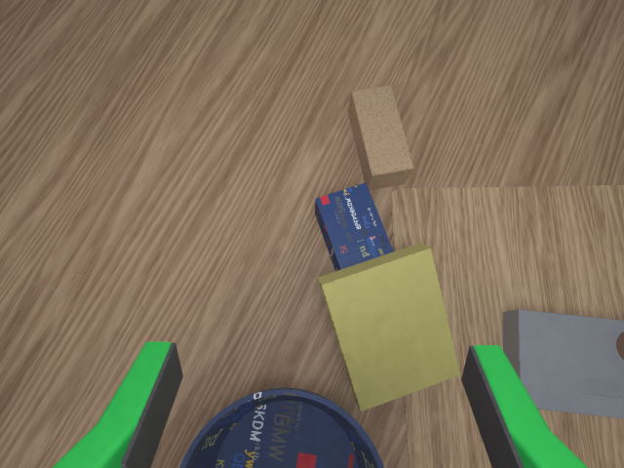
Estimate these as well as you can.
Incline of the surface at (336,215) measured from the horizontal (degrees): 0°
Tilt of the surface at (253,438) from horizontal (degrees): 0°
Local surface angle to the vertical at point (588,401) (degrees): 90°
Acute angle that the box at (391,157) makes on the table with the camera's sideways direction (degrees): 79°
